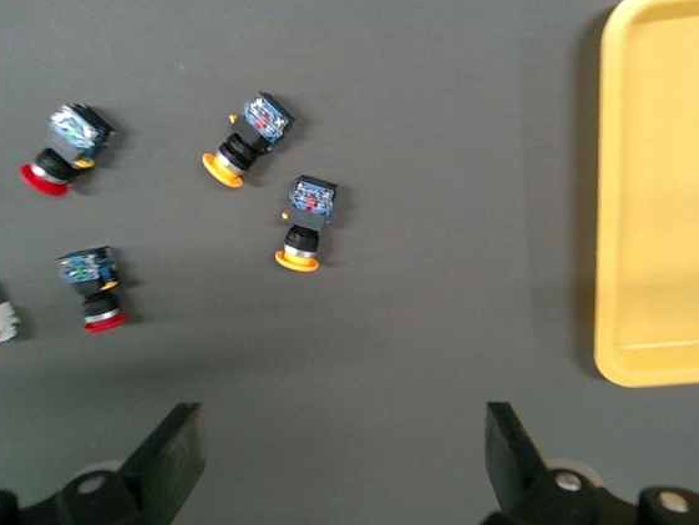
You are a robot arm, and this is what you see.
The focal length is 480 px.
The distance separating the surface at [697, 257] and the yellow buttons at [246, 140] is roughly 16.0 inches.
Looking at the surface at [13, 367] and the surface at [82, 15], the camera sits closer to the surface at [82, 15].
Out of the surface at [13, 306] and the surface at [697, 257], the one further from the camera is the surface at [13, 306].
